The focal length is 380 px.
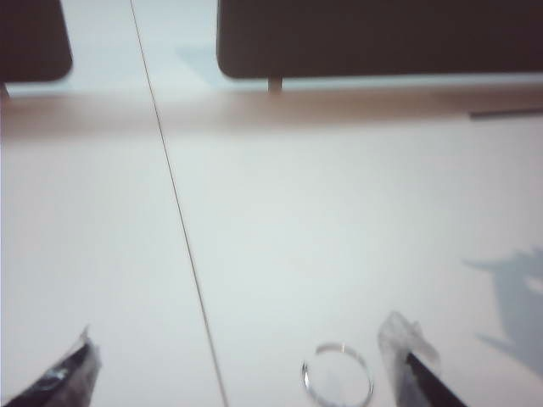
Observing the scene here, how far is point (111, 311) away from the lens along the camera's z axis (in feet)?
1.02

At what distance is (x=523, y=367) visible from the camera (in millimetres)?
323

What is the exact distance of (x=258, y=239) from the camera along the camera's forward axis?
39.1 centimetres

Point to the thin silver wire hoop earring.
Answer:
(337, 374)

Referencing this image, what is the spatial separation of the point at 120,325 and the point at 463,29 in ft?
2.32

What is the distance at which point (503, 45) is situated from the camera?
73.1cm

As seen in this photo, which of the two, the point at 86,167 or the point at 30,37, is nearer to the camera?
the point at 86,167

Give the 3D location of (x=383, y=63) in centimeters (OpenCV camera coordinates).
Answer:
(18.1, -24.5, 67.0)

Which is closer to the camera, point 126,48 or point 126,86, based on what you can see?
point 126,86

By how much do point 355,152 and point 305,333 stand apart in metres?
0.30

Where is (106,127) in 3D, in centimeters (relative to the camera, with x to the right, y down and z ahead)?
(-22.4, -10.0, 50.3)

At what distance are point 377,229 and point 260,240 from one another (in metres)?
0.13

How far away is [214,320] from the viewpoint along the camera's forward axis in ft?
1.04

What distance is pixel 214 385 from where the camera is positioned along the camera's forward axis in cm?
27.8

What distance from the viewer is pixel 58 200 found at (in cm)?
39.4

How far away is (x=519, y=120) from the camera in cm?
69.2

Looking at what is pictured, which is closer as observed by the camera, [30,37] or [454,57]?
[30,37]

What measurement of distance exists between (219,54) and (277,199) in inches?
10.63
